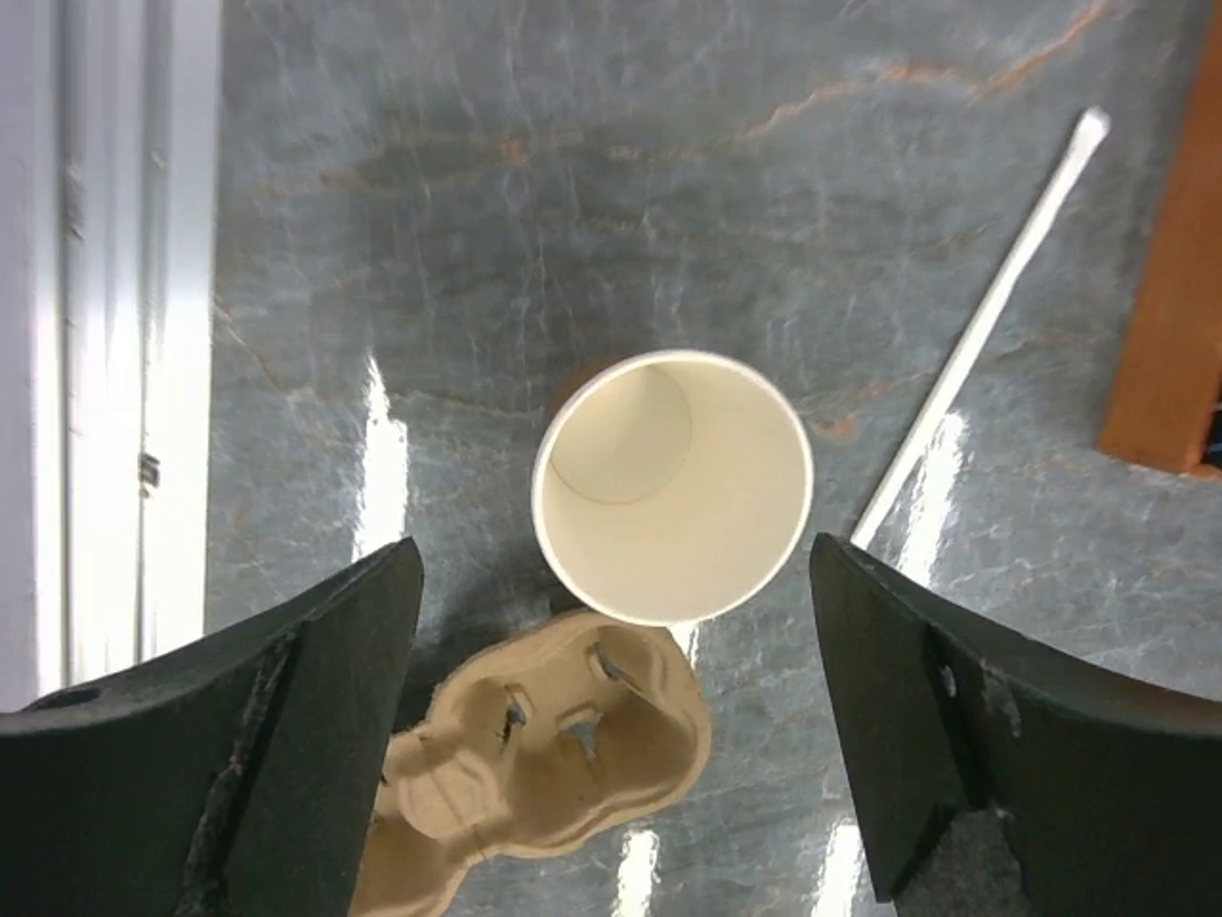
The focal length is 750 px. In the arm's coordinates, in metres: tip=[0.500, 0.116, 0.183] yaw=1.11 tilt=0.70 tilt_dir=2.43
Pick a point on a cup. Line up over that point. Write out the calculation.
Cup: at (673, 482)
Spot straight below the gripper: (536, 428)
Offset right in the picture ≈ 0.056 m
Offset up in the picture ≈ -0.025 m
Picture right, in the arm's axes = (cos(yaw), sin(yaw)) = (cos(1.11), sin(1.11)) = (0.445, 0.896)
Picture up, in the arm's axes = (-sin(yaw), cos(yaw)) = (-0.896, 0.445)
Move = offset right × picture right + offset up × picture up = 0.056 × (0.445, 0.896) + (-0.025) × (-0.896, 0.445) = (0.047, 0.039) m
Target = tip + move = (0.500, 0.116) + (0.047, 0.039) = (0.547, 0.155) m
Length of the move = √(0.047² + 0.039²) = 0.061 m
Lined up before the move (within 0.02 m)? 0.061 ≥ 0.02, so no
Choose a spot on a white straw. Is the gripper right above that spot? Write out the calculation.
White straw: at (1093, 128)
Spot straight below the gripper: (536, 428)
Offset right in the picture ≈ 0.249 m
Offset up in the picture ≈ 0.125 m
Picture right, in the arm's axes = (cos(yaw), sin(yaw)) = (cos(1.11), sin(1.11)) = (0.445, 0.896)
Picture up, in the arm's axes = (-sin(yaw), cos(yaw)) = (-0.896, 0.445)
Move = offset right × picture right + offset up × picture up = 0.249 × (0.445, 0.896) + 0.125 × (-0.896, 0.445) = (-0.001, 0.279) m
Target = tip + move = (0.500, 0.116) + (-0.001, 0.279) = (0.499, 0.395) m
Length of the move = √((-0.001)² + 0.279²) = 0.279 m
Lined up (within 0.02 m)? 0.279 ≥ 0.02, so no
